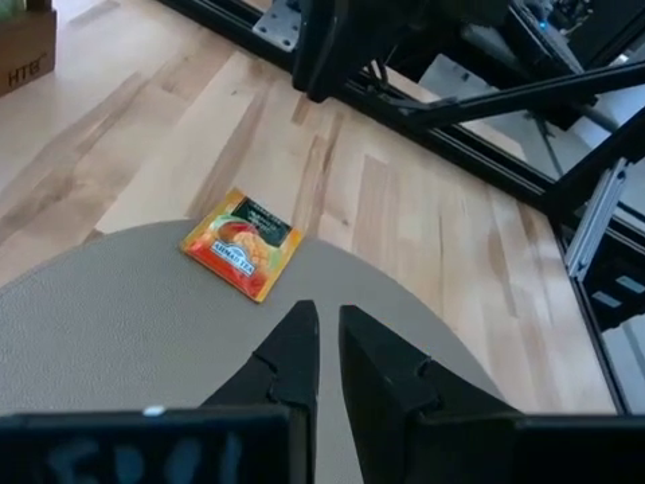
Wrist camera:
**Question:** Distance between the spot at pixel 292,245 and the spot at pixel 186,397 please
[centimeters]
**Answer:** approx 14 centimeters

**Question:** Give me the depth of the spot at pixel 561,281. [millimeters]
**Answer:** The camera is 500 millimeters from the spot at pixel 561,281.

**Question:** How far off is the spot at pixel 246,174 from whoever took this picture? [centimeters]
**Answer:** I'd say 36 centimeters.

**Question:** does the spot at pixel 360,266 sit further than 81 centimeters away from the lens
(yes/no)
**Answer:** No

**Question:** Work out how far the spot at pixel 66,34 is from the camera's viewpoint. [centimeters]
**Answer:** 37 centimeters, roughly.

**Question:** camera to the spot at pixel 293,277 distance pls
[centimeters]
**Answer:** The spot at pixel 293,277 sits about 31 centimeters away.

